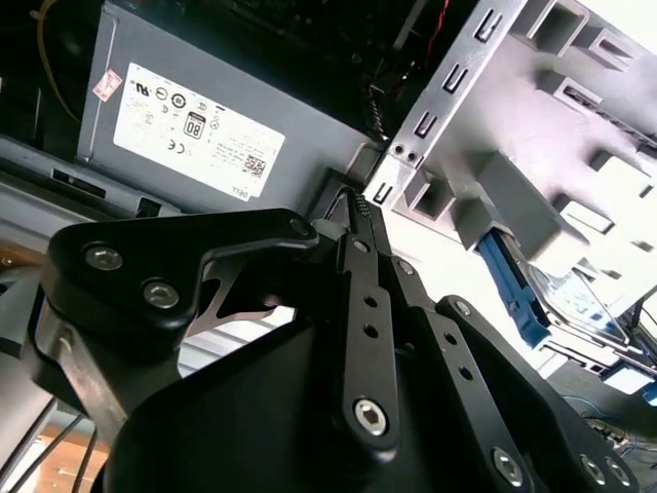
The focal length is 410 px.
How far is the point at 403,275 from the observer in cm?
11.9

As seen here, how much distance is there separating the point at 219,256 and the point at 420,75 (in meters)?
0.146

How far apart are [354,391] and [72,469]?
3.466ft

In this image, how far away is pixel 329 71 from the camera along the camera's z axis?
311 mm

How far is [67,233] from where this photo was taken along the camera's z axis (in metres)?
0.076

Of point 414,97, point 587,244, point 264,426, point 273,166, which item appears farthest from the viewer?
point 587,244

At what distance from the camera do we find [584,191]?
362 mm

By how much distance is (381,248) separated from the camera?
0.427 feet

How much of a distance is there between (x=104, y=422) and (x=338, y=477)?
0.040 m

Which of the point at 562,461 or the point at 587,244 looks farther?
the point at 587,244

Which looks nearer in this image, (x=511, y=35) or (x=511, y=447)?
(x=511, y=447)

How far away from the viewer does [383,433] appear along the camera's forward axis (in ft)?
0.203

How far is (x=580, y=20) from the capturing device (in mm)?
263

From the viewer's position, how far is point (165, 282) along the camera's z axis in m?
0.076

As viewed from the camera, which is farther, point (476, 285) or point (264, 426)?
point (476, 285)

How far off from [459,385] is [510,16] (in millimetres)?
145

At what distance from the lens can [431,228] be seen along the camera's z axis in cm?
39.8

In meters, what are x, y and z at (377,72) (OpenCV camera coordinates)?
(0.036, -0.125, 0.295)

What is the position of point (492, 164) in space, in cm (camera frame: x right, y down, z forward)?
(14.2, -6.8, 34.8)

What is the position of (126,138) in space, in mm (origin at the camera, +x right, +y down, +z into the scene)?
(-99, -53, 200)

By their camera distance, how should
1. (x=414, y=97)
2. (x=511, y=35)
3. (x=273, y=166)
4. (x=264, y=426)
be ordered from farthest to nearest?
(x=511, y=35) → (x=273, y=166) → (x=414, y=97) → (x=264, y=426)

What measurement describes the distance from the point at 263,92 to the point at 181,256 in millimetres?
126

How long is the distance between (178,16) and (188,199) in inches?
3.79
